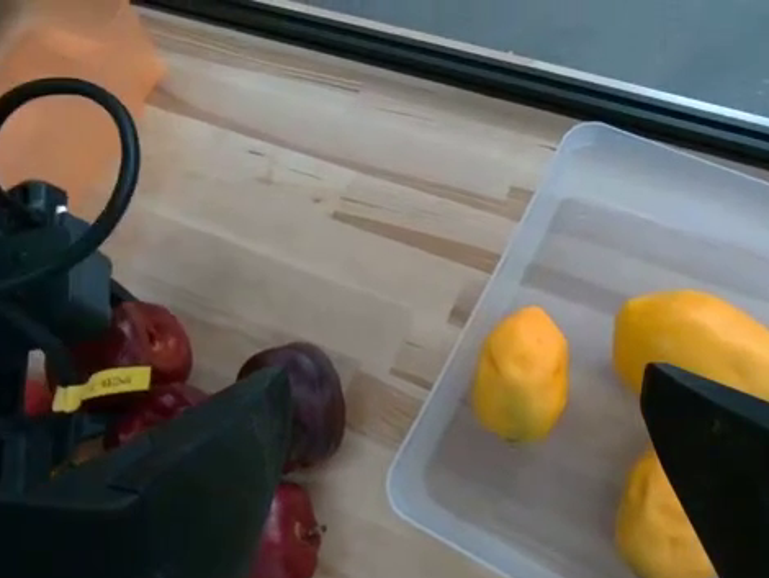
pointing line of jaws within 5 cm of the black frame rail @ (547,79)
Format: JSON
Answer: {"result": false}
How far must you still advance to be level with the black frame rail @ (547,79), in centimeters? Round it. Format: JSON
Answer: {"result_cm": 34}
